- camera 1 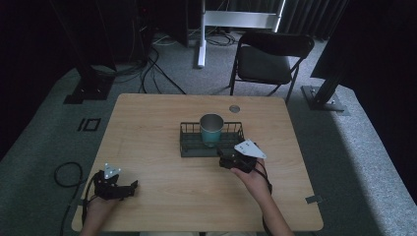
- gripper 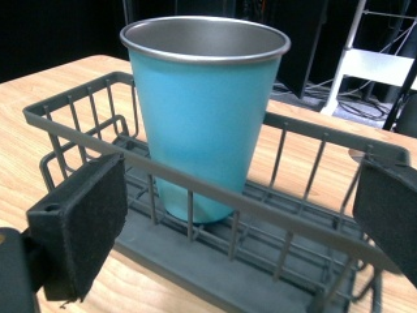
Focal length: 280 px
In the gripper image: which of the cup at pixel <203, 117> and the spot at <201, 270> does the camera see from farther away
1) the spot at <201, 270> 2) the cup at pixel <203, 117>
1
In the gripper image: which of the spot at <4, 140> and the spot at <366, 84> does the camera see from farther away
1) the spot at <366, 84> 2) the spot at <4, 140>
1
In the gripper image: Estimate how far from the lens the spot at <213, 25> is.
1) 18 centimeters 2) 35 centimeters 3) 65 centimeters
1
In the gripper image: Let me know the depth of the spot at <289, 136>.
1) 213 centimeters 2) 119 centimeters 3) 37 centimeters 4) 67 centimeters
3
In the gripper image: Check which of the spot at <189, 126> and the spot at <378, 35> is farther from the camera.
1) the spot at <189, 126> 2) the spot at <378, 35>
2
